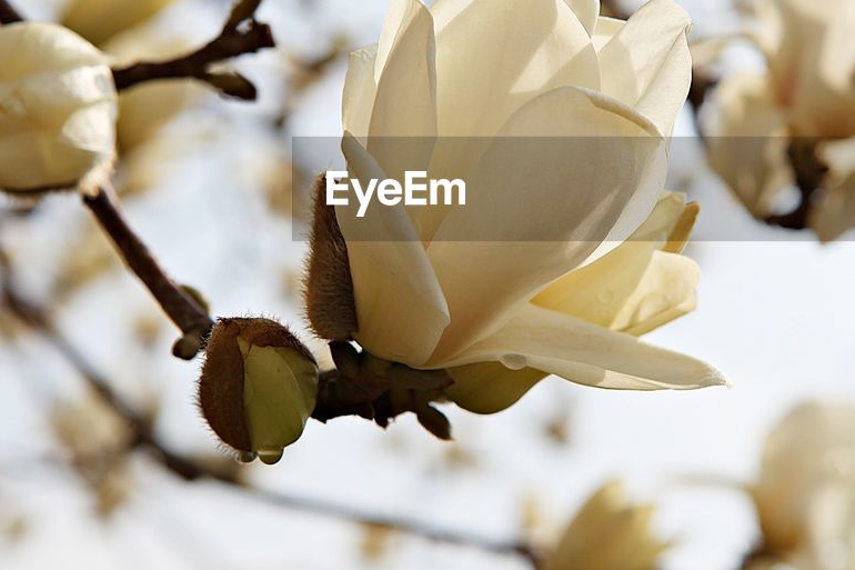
Tell me how long the fuzzy brown bud casing at pixel (328, 272) is, end to end. Reply in plain English.
That's around 1.2 inches.

What's the straight distance from the flower bud at pixel (21, 109) over to the cream colored petal at pixel (590, 352)? Reply in plain English.
Straight line: 5.1 inches.

From the camera's point of view, which is nearer: the cream colored petal at pixel (590, 352) or the flower bud at pixel (21, 109)? Reply in plain English.
The cream colored petal, I think.

